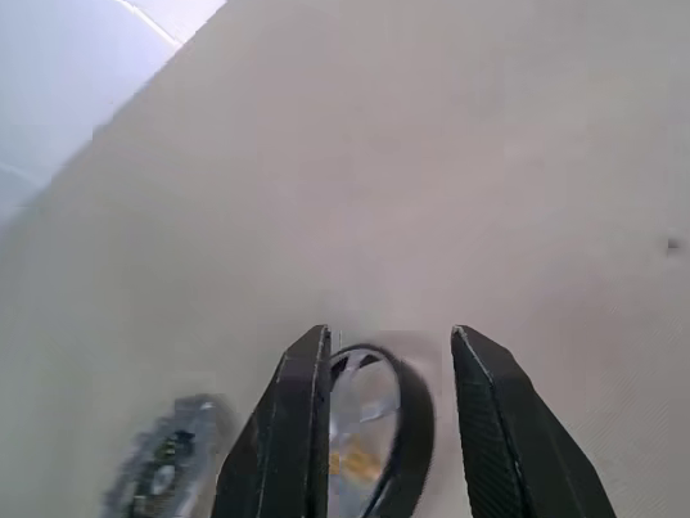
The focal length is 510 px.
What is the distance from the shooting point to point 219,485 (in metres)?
0.067

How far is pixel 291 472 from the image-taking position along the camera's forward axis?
64mm

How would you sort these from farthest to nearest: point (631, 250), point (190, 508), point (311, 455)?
point (190, 508) > point (631, 250) > point (311, 455)

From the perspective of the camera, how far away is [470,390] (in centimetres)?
8.6

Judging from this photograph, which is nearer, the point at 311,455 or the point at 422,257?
the point at 311,455

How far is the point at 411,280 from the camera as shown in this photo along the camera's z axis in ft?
0.622

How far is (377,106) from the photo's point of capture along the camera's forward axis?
24.7cm

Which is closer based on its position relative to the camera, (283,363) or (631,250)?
(283,363)

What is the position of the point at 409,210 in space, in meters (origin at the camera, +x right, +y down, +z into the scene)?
(0.026, -0.020, 0.206)

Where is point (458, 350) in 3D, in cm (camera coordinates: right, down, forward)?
(2.1, 1.7, 9.5)

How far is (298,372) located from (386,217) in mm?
139

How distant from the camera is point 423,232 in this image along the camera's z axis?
19.6 cm

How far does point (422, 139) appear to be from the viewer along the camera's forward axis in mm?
217

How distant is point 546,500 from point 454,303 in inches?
4.43

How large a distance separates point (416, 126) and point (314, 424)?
0.175 metres

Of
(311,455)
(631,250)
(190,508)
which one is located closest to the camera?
(311,455)

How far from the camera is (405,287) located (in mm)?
190

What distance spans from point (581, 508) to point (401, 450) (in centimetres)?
8.8

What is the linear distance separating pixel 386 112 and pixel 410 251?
79 mm

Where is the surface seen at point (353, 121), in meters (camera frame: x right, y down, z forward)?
(0.004, -0.068, 0.254)

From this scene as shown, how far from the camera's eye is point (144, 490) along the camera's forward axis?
24.0 cm

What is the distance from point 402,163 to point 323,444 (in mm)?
163
